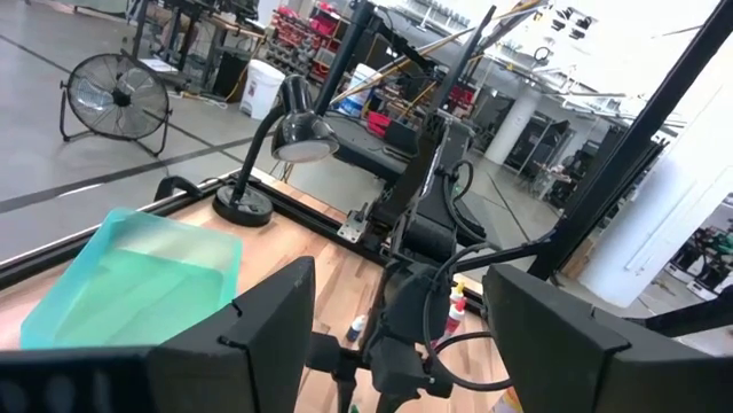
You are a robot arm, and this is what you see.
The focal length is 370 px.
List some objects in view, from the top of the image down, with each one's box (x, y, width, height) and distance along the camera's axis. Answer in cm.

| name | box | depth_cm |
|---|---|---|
| red storage bin | [310, 16, 27, 21] | 389.6 |
| black floor fan | [60, 54, 112, 103] | 233.0 |
| white bucket | [239, 60, 46, 60] | 374.4 |
| white bucket | [338, 63, 43, 54] | 149.1 |
| black desk lamp | [213, 75, 126, 152] | 67.7 |
| red storage bin | [368, 111, 24, 27] | 148.7 |
| teal plastic bin | [21, 209, 222, 140] | 52.8 |

